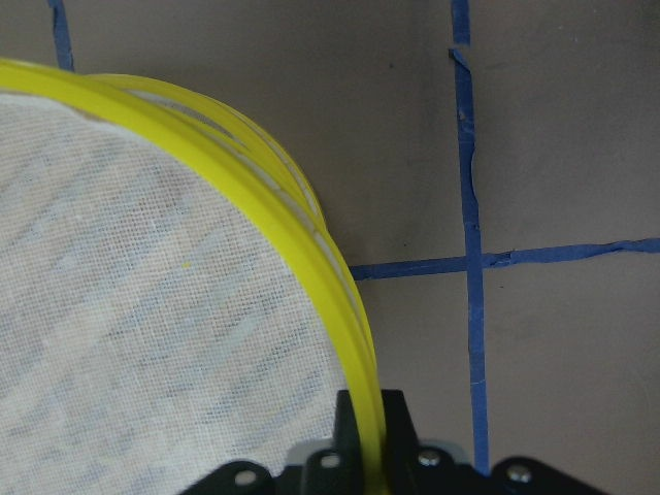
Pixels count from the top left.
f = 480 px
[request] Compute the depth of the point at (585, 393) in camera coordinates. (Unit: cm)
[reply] The point at (585, 393) sits about 33 cm away.
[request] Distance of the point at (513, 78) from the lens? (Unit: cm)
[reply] The camera is 29 cm from the point at (513, 78).
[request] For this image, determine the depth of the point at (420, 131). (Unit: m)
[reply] 0.30 m from the camera.
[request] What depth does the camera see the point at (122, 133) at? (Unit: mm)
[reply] I'd estimate 176 mm.
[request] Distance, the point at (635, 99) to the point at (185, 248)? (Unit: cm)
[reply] The distance is about 28 cm.
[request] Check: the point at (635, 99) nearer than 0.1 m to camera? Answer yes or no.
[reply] No
